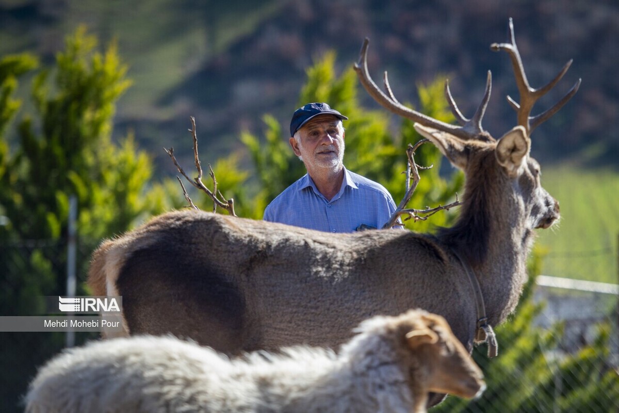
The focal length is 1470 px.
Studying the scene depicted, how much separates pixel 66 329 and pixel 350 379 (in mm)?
9210

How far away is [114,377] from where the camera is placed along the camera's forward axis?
6031mm

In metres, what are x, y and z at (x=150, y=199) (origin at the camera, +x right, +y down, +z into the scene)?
(-2.47, -0.12, 22.98)

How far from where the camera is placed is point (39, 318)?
16.5 meters

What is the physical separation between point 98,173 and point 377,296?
652 inches

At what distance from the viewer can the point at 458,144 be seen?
9687mm

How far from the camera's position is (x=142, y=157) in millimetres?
23453

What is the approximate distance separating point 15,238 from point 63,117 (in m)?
2.67

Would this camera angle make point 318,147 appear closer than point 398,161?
Yes

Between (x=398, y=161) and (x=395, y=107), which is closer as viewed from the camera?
(x=395, y=107)

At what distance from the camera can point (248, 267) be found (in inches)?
322

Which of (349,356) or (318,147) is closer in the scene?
(349,356)

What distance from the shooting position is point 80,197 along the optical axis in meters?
22.9

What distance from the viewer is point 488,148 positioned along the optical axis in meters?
9.64

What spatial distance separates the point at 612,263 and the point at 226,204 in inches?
764

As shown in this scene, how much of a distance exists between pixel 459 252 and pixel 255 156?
14682 mm

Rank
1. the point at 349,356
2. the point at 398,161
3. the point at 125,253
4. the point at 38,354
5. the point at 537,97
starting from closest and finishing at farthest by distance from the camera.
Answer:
the point at 349,356 < the point at 125,253 < the point at 537,97 < the point at 38,354 < the point at 398,161

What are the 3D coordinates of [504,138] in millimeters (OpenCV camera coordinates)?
(1169, -407, 8852)

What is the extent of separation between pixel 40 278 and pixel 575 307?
8.34 metres

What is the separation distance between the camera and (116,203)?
22.8 metres

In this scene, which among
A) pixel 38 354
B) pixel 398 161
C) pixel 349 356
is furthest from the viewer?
pixel 398 161

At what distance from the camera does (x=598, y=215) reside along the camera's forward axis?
3007 inches

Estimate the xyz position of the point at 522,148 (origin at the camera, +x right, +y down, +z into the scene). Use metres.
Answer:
(1.31, -0.35, 9.05)
